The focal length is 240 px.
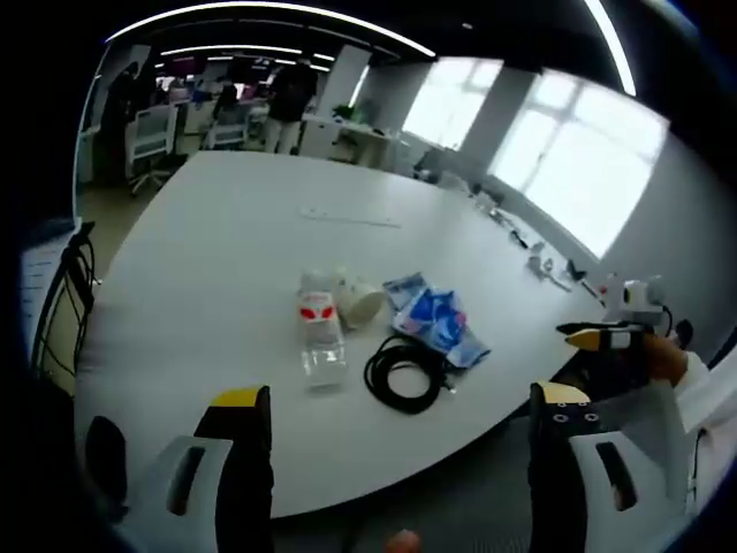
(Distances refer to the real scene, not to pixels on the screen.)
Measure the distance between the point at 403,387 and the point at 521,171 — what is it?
284.7 cm

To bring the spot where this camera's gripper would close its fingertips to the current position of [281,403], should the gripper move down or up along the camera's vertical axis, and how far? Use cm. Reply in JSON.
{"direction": "down", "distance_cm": 8.8}

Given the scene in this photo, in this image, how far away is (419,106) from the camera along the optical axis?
3.506m

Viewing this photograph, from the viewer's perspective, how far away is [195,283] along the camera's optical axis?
299 mm

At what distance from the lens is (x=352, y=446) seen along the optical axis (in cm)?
23.3

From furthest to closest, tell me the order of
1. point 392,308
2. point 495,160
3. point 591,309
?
point 495,160 > point 591,309 > point 392,308

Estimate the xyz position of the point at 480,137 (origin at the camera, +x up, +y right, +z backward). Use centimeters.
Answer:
(189.1, 115.1, -259.2)

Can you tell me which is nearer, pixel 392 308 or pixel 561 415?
pixel 561 415

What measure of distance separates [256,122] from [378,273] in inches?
121.45

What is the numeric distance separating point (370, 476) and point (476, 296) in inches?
18.63

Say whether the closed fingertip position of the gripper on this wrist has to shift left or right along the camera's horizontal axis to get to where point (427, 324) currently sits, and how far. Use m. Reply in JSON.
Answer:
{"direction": "right", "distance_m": 0.057}

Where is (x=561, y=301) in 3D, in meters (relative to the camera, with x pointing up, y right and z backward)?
(-0.069, 0.702, -0.834)

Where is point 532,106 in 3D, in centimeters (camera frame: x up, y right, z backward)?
(209.7, 166.4, -194.7)

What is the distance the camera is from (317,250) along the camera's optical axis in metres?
0.482

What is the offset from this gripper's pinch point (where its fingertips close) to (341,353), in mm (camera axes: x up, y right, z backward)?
(-35, -60, -170)

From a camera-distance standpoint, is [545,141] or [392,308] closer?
[392,308]

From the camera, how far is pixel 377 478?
0.210 metres

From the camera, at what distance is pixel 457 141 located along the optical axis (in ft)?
9.858

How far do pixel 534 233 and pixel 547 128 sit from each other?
148.3 cm

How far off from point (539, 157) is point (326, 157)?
2664 mm

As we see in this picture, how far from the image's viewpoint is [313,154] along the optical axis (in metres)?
2.770

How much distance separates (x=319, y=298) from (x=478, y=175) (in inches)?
115.47

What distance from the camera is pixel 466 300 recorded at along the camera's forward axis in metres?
0.552

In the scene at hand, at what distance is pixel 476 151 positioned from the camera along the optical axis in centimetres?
269.1

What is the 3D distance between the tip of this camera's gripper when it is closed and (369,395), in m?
0.194

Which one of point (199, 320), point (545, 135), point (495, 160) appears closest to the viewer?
point (199, 320)

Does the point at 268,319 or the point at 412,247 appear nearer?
the point at 268,319
